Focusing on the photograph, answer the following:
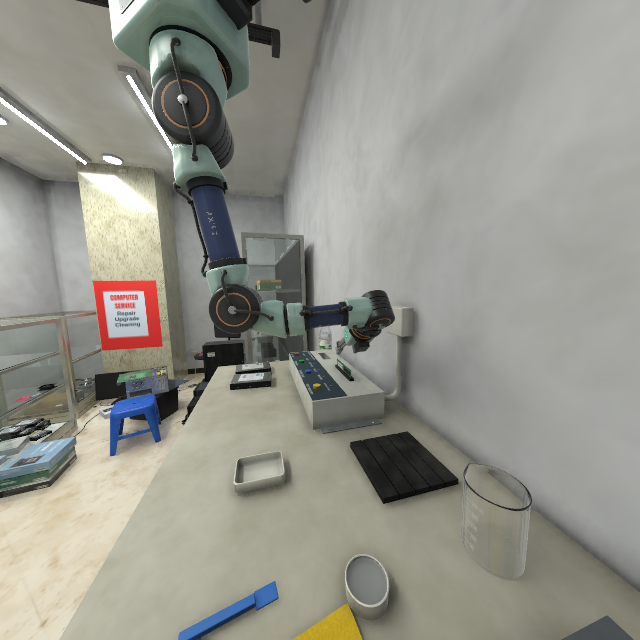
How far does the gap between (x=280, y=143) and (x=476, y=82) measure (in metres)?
2.305

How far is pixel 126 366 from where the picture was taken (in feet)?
9.109

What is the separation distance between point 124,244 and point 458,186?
132.29 inches

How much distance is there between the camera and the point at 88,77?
60.06 inches

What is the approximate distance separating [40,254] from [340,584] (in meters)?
4.278

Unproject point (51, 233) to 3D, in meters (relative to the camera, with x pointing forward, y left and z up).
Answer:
(2.898, 3.348, 1.079)

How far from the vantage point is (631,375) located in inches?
10.46

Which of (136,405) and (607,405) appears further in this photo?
(136,405)

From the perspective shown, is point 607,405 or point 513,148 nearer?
point 607,405

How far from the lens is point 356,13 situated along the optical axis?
0.884 m

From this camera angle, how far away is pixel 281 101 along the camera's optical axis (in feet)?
5.740

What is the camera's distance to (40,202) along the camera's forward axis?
2.777m

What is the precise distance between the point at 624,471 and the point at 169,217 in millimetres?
3917

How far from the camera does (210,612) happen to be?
10.05 inches

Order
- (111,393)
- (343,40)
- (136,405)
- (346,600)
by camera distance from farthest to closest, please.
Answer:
1. (111,393)
2. (136,405)
3. (343,40)
4. (346,600)

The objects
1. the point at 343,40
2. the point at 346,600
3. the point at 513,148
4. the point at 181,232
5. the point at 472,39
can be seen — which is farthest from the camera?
the point at 181,232

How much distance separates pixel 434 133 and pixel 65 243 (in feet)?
14.011

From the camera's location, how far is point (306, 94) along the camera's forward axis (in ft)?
5.553

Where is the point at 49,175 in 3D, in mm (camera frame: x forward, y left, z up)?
(2732, 3179, 1698)

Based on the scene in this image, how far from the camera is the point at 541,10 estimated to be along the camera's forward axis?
330mm

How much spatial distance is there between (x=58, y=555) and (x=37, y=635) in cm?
32.7

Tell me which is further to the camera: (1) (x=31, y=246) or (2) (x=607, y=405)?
(1) (x=31, y=246)

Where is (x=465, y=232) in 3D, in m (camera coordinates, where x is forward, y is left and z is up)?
(0.469, -0.293, 0.176)
